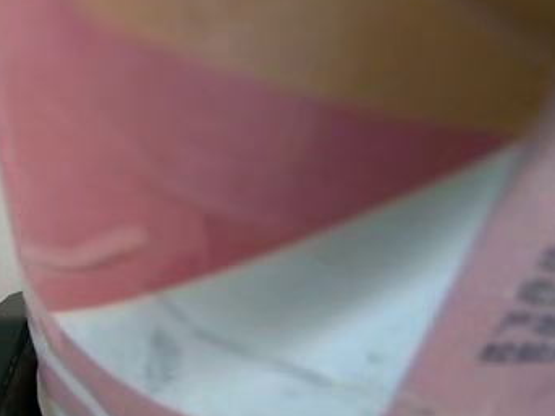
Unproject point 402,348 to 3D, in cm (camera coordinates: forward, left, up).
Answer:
(5.9, -1.1, -1.3)

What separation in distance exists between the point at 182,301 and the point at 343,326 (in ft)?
0.048

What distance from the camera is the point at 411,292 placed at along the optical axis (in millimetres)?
58

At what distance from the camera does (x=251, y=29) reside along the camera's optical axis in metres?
0.047

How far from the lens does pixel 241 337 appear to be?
0.057 metres

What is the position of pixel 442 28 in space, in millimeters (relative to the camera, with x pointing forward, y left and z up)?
(46, -12, 13)

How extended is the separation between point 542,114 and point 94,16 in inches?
1.50

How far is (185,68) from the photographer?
0.163 feet

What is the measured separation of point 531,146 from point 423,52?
0.014 m

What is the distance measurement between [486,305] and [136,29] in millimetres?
40

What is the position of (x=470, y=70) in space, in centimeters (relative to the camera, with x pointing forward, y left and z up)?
(4.9, -1.4, 1.0)

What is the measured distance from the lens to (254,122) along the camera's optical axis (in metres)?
0.049

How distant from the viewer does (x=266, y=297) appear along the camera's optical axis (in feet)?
0.182

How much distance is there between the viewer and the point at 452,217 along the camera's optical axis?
5.5 cm

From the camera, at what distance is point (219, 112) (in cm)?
4.9

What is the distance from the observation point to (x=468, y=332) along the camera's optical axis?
0.199ft

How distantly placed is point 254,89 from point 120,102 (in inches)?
0.47
